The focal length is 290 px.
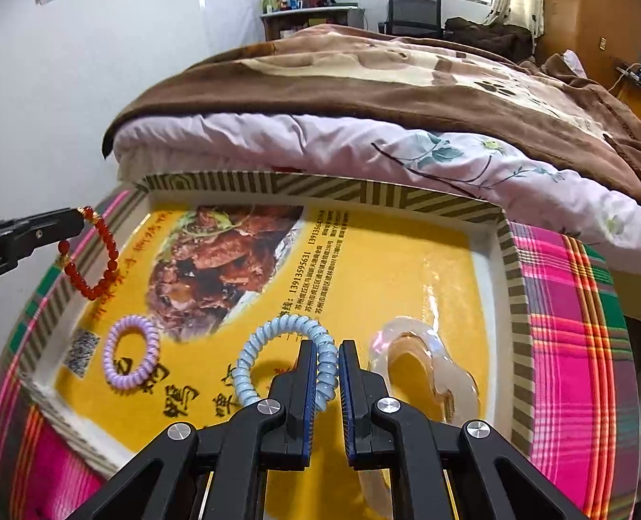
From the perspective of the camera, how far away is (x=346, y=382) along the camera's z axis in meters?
0.088

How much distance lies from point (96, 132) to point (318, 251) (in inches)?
55.60

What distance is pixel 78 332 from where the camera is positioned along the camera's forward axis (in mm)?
175

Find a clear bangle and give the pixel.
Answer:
(426, 365)

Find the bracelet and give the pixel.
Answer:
[106,254]

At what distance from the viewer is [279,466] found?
0.198 feet

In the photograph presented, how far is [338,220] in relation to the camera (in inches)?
8.85

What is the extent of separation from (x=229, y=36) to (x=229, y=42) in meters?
0.047

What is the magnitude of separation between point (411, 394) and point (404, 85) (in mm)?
692

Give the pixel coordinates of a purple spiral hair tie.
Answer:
(132,351)

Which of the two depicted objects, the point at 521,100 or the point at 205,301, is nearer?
the point at 205,301

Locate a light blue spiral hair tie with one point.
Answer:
(279, 332)

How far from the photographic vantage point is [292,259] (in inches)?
7.95

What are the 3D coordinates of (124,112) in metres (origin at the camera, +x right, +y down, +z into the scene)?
(-0.501, -0.387, 0.551)

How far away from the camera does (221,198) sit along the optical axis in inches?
9.86

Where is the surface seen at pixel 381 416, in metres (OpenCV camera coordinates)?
(0.017, 0.043, 0.070)

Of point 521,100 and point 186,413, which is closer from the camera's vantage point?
point 186,413

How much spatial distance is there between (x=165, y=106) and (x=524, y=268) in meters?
0.717

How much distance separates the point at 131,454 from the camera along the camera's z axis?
117mm

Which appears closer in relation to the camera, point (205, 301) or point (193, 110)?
point (205, 301)

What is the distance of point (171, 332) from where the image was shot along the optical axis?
170mm
